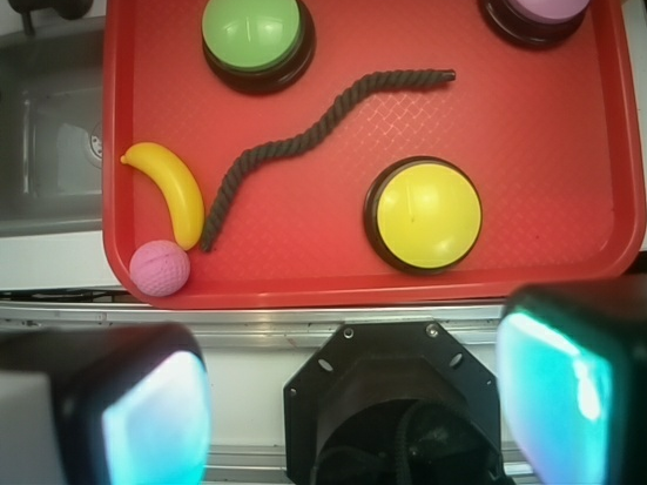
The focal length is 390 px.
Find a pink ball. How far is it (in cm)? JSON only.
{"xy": [160, 269], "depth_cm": 26.3}
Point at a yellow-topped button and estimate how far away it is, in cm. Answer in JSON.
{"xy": [425, 215], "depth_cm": 25.8}
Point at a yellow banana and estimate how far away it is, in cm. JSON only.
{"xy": [172, 190], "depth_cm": 27.3}
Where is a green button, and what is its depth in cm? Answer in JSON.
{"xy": [256, 27], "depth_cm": 26.9}
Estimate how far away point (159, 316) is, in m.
0.282
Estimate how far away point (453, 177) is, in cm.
26.3
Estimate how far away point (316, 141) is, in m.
0.294
